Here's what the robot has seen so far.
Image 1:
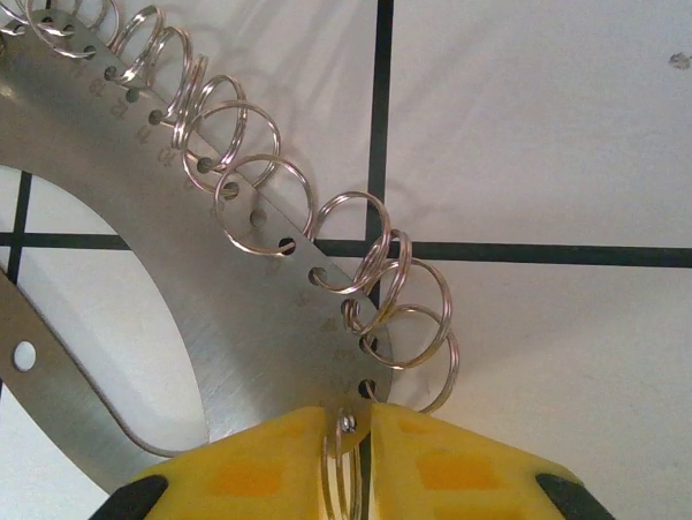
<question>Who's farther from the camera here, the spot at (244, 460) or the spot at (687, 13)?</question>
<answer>spot at (687, 13)</answer>
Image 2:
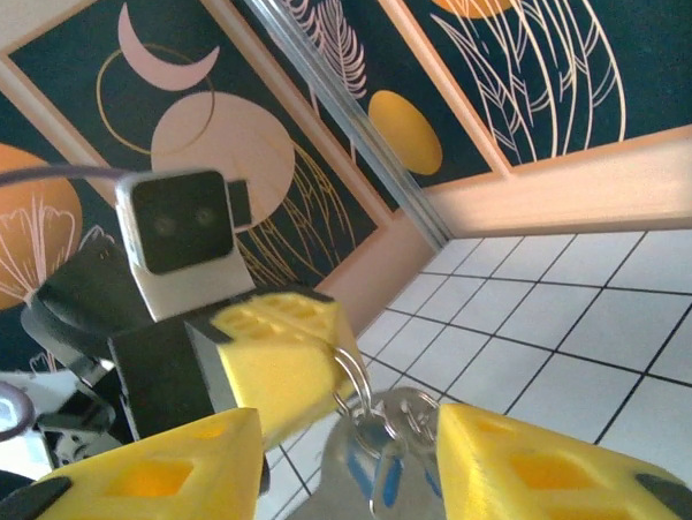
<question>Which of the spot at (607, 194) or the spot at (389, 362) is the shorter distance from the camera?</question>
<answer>spot at (607, 194)</answer>
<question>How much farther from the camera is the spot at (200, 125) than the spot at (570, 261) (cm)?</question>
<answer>19.4</answer>
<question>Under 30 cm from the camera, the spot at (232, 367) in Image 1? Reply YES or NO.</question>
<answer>YES</answer>
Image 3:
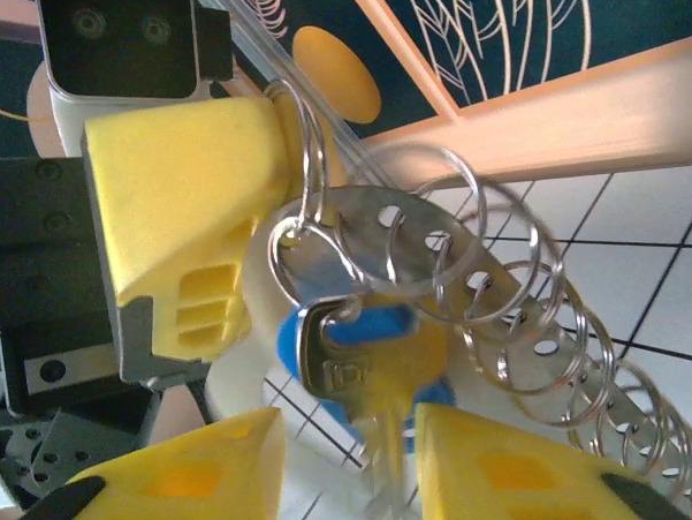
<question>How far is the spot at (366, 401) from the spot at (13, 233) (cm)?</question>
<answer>9.9</answer>
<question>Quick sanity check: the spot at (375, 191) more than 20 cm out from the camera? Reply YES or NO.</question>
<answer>NO</answer>
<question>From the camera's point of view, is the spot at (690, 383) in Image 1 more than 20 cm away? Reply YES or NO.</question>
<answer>NO</answer>
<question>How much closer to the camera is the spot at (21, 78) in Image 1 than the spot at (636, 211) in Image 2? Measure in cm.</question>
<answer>44.6</answer>
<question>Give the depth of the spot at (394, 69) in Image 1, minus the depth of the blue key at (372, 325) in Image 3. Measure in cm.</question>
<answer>2.7</answer>
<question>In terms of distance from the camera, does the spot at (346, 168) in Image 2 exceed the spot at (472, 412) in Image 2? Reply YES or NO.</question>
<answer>YES</answer>
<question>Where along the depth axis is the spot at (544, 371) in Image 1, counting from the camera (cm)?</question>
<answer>9.3</answer>
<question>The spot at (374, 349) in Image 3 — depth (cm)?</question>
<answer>8.2</answer>
